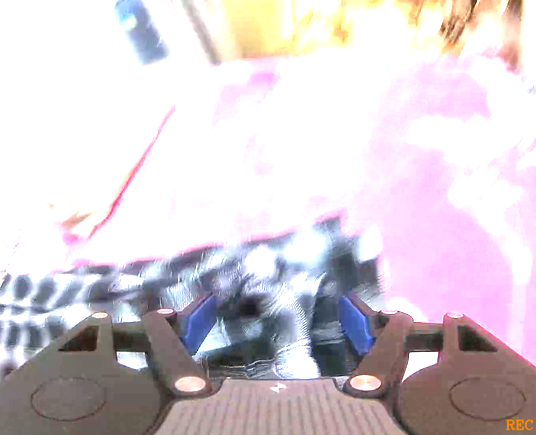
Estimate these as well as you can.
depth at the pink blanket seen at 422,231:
0.206 m.
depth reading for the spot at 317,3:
1.992 m.
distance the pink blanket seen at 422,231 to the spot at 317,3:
2.536 m.
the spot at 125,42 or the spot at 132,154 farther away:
The spot at 125,42.
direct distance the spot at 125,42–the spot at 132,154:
1.177 m.
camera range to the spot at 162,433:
0.039 m.
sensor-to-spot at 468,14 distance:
1.026 m.
